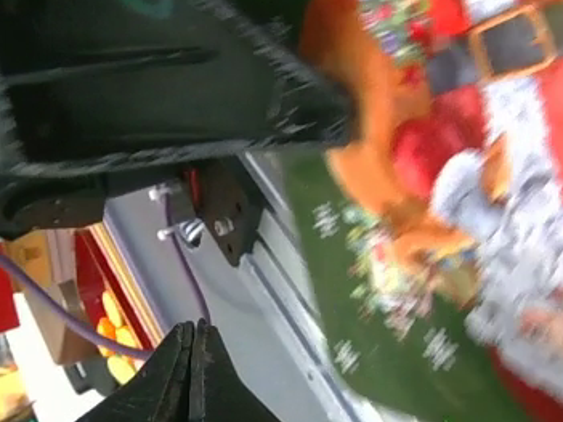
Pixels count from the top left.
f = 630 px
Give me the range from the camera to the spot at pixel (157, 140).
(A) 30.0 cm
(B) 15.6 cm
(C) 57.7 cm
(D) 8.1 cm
(B) 15.6 cm
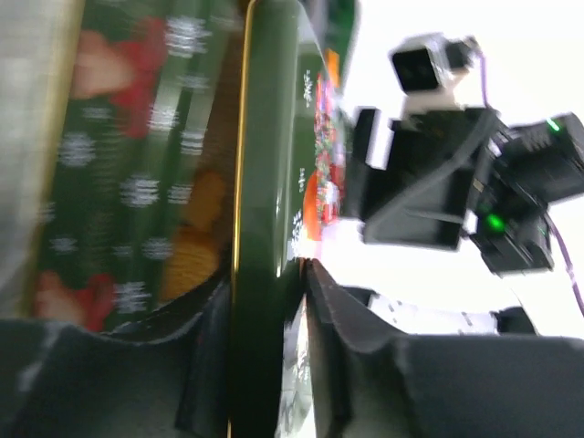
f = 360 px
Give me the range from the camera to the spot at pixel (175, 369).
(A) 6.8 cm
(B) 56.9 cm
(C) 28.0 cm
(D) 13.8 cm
(A) 6.8 cm
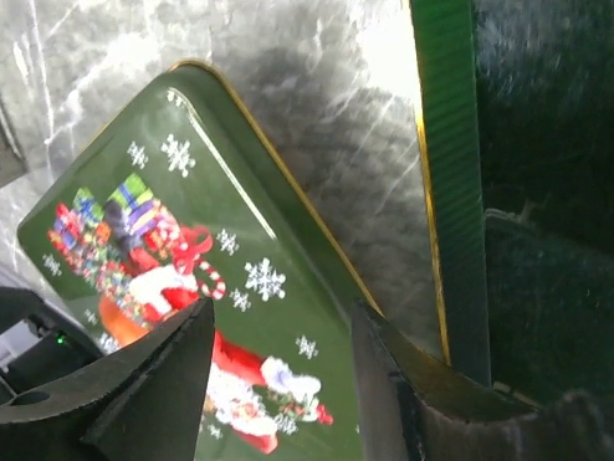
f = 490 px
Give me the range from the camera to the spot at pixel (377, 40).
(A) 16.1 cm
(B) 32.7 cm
(A) 16.1 cm
